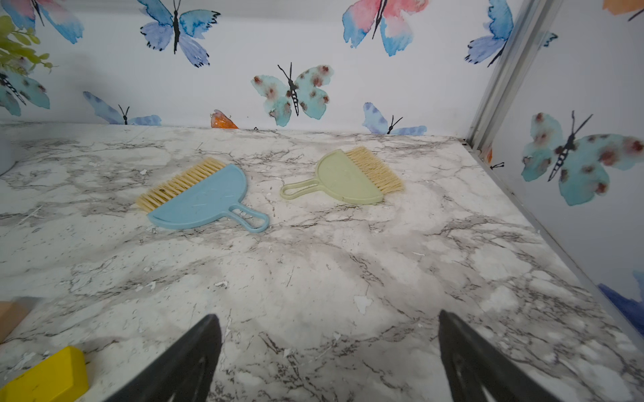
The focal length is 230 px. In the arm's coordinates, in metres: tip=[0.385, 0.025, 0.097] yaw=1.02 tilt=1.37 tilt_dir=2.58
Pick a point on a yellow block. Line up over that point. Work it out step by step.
Yellow block: pixel (61, 384)
Where the gripper would land: (319, 393)
Error right in the image ≈ -0.157 m
Error up in the image ≈ -0.001 m
Image right, in the arm's axes = (cos(yaw), sin(yaw)) = (cos(1.02), sin(1.02)) = (0.523, 0.852)
Image up, in the arm's axes = (-sin(yaw), cos(yaw)) = (-0.852, 0.523)
Move = error right × image right + error up × image up = -0.157 × (0.523, 0.852) + (-0.001) × (-0.852, 0.523) = (-0.081, -0.134) m
New position = tip + move = (0.385, 0.025) + (-0.081, -0.134) = (0.304, -0.109) m
Length of the move = √((-0.081)² + (-0.134)²) = 0.157 m
Lined up before moving (within 0.02 m)? 0.157 ≥ 0.02, so no
